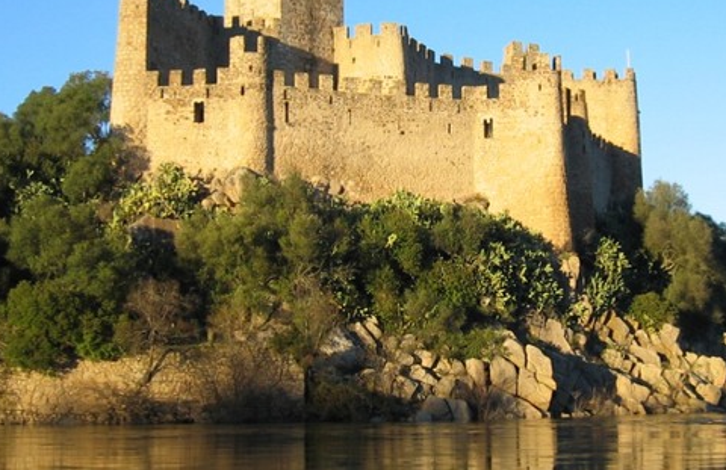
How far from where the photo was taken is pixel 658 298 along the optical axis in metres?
42.6

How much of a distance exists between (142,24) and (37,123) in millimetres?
4563

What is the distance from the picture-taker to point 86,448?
2340 centimetres

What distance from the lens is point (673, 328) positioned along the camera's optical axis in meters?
41.9

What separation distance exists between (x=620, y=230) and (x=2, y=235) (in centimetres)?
2077

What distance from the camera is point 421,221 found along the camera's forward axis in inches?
1582

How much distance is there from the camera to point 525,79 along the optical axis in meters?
43.2

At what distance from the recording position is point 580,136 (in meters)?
44.9

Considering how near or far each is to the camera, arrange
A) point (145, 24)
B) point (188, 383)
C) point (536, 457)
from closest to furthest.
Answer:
1. point (536, 457)
2. point (188, 383)
3. point (145, 24)

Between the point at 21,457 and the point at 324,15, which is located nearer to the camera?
the point at 21,457

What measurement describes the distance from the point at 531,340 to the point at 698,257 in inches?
349

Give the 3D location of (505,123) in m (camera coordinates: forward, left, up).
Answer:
(43.41, -4.66, 3.66)

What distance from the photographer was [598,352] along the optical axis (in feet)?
131

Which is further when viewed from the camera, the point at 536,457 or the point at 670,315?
the point at 670,315

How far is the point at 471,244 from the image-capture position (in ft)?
129

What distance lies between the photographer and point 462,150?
43.4 meters

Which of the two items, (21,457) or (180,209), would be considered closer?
(21,457)

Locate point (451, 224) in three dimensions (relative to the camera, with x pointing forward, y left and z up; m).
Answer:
(39.62, -2.63, 0.32)

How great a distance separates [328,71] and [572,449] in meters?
28.2

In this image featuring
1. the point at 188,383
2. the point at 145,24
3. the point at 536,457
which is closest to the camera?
the point at 536,457

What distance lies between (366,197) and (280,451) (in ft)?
68.6

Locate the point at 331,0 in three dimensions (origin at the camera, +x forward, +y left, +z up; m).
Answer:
(48.83, 1.11, 8.50)

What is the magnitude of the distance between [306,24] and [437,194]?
9037 mm
